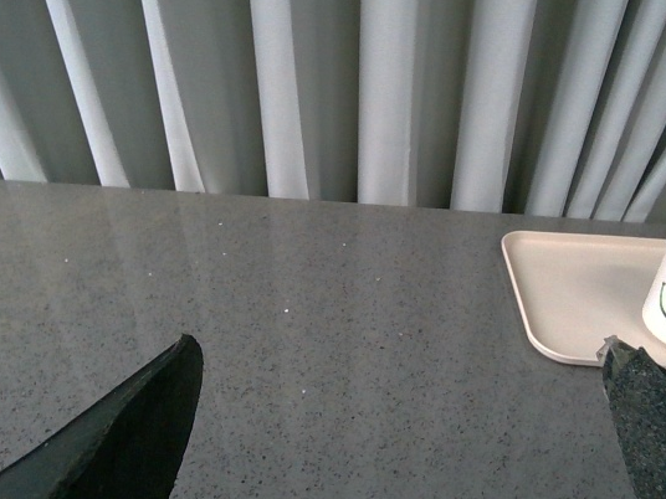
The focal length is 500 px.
Please report the distance between the lens and the spot at pixel column 343, row 93.
Roughly 25.6 inches.

Please report the distance between the lens and the spot at pixel column 411, row 324.
Roughly 18.6 inches.

Please report the distance between the lens and the spot at pixel column 467, row 358.
Roughly 17.0 inches.

Please report the distance between the lens and the spot at pixel column 249, row 47.
Roughly 24.8 inches.

Please report the distance between the lens and the spot at pixel column 4, row 394.
Roughly 16.0 inches.

